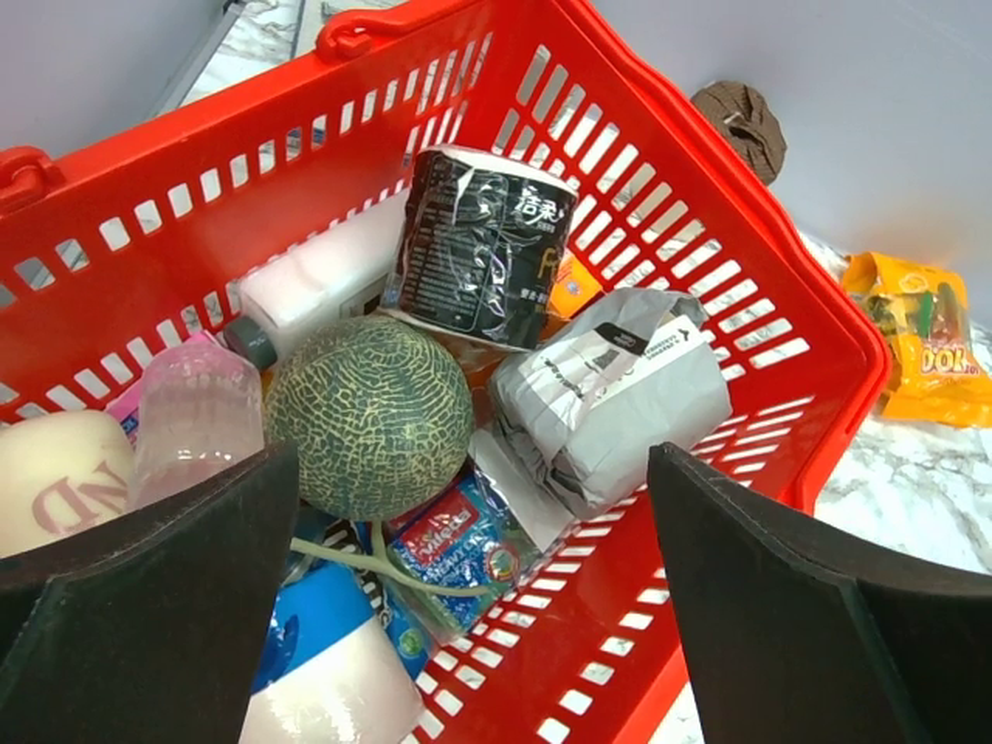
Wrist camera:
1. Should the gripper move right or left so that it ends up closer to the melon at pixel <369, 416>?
left
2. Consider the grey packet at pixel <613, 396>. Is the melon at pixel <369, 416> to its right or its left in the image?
left
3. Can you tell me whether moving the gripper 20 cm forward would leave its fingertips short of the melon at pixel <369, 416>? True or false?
false
